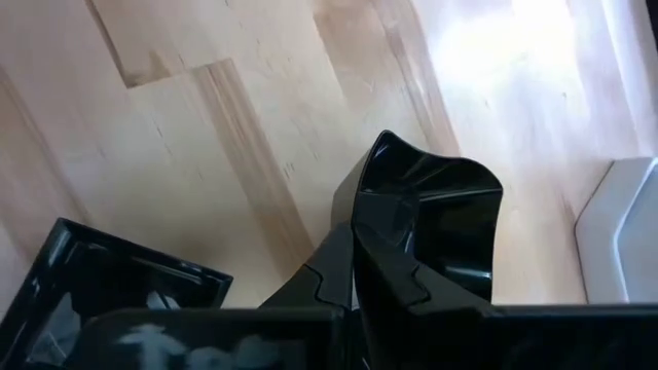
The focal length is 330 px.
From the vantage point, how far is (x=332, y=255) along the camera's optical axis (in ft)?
0.261

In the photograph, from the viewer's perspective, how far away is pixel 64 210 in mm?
124

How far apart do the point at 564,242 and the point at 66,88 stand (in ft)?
0.936

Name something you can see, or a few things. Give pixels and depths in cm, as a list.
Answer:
- small dark plate (427, 231): 15.4 cm

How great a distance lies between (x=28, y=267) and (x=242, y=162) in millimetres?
85

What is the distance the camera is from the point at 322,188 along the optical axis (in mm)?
161

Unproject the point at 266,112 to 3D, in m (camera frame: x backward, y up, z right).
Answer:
(-0.152, 0.032, -0.027)

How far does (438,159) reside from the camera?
0.472 feet

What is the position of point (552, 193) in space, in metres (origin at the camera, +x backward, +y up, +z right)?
(-0.219, -0.007, 0.148)

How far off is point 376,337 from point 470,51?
0.578ft

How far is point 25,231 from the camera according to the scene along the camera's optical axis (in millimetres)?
119

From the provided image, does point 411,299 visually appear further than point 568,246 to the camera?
No

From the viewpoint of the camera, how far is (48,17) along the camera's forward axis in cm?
12.2

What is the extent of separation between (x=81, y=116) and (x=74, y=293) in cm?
6.5

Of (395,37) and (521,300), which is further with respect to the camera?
(521,300)

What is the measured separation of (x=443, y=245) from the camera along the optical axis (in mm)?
151

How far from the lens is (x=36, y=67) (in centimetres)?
12.1

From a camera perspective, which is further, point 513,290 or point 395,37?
point 513,290
